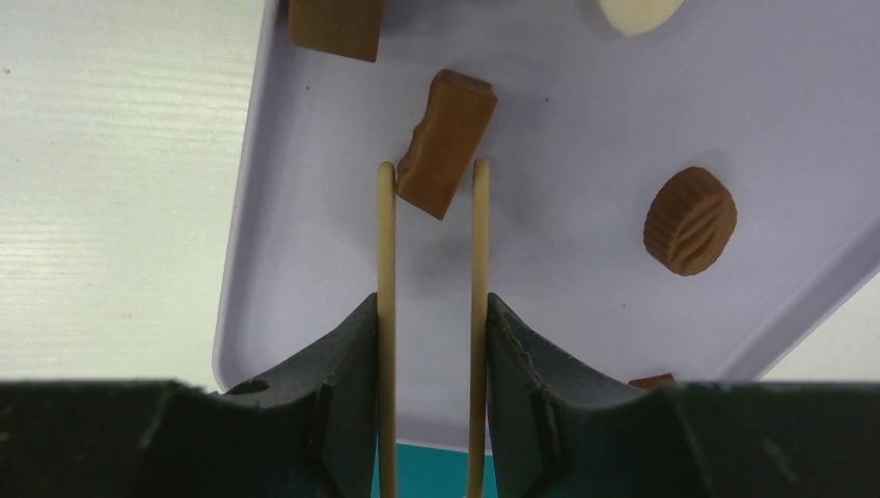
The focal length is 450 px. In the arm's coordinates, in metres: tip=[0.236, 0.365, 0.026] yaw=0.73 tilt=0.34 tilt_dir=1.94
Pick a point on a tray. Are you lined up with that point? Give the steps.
Tray: pixel (738, 93)
Going straight down, the gripper lands at: (428, 274)
Offset right in the picture ≈ 0.094 m
Offset up in the picture ≈ 0.062 m
Picture right, in the arm's axes = (cos(yaw), sin(yaw)) = (cos(0.73), sin(0.73)) = (0.745, 0.667)
Picture up, in the arm's axes = (-sin(yaw), cos(yaw)) = (-0.667, 0.745)
Move = offset right * picture right + offset up * picture up = 0.094 * (0.745, 0.667) + 0.062 * (-0.667, 0.745) = (0.029, 0.109) m
Target = tip + move = (0.236, 0.365) + (0.029, 0.109) = (0.265, 0.474) m
Length of the move = sqrt(0.029^2 + 0.109^2) = 0.113 m
Lined up (within 0.02 m)? 0.113 >= 0.02, so no
